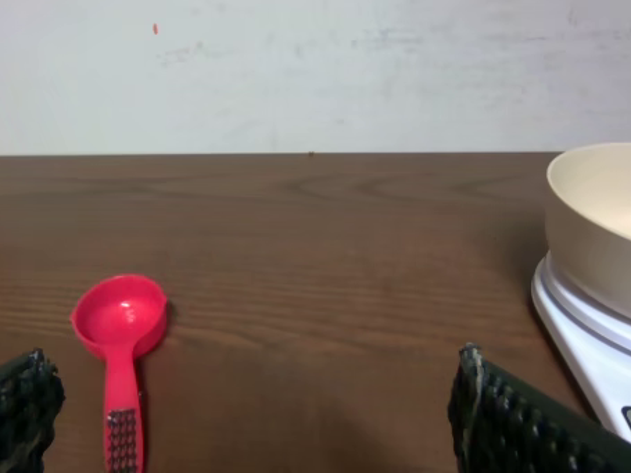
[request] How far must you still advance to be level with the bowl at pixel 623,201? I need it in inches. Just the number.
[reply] 9.8
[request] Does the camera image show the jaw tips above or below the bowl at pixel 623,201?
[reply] below
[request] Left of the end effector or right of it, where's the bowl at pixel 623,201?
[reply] right
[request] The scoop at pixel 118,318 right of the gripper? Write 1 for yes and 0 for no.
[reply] 0
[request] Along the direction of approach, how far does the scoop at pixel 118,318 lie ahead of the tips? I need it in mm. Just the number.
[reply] 204
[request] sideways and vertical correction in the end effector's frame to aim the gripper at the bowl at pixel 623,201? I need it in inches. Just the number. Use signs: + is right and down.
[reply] [11.1, 2.5]
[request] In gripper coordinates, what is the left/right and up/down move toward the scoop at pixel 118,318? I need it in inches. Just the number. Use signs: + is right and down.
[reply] [-4.2, 5.6]
